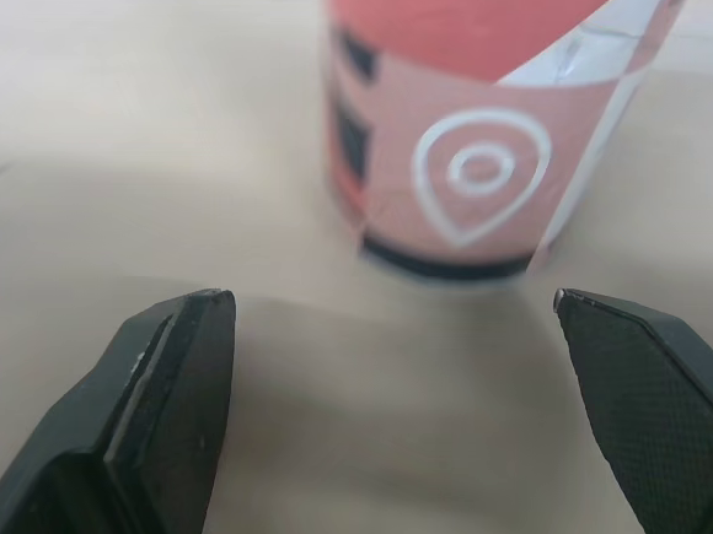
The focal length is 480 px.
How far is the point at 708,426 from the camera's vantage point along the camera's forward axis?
61 mm

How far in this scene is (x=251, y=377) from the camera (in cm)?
9.5

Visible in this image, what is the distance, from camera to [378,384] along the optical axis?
0.096 metres

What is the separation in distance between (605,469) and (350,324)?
0.178ft

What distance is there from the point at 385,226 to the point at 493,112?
0.113 feet

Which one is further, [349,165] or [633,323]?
[349,165]

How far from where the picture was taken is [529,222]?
3.87 inches

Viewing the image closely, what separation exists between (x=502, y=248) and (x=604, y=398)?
0.113 feet

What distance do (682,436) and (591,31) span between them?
5.9 centimetres

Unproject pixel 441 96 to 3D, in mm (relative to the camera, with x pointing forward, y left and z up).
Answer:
(79, -14, 28)

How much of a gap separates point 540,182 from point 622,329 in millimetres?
30

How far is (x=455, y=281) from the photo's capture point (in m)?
0.110

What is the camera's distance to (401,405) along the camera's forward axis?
0.093m

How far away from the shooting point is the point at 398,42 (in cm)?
7.6

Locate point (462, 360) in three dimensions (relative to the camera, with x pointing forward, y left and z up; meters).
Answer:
(0.100, -0.022, -0.019)

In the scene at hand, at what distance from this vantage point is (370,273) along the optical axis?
0.113m

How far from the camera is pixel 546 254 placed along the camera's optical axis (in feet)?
0.384

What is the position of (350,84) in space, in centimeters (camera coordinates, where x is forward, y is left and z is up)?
(8.8, 0.1, 3.4)

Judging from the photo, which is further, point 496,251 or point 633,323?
point 496,251

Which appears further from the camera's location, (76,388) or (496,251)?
(496,251)

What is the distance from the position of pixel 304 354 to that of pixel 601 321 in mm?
56
